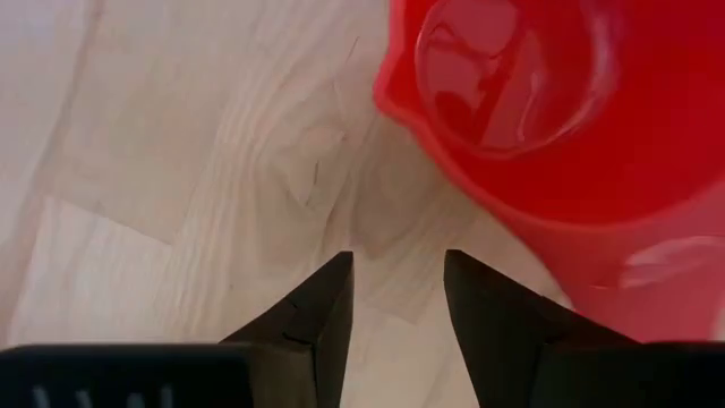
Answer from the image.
(1) Going 0.074 m along the direction the fingers point: short of the red cup still? Return a boolean.
Solution: false
(2) Lateral offset, tool tip to the red cup? Give it in m. Round it.
Solution: 0.05 right
(3) vertical gripper-frame offset to the red cup? Give it in m. Round it.
Solution: 0.05 up
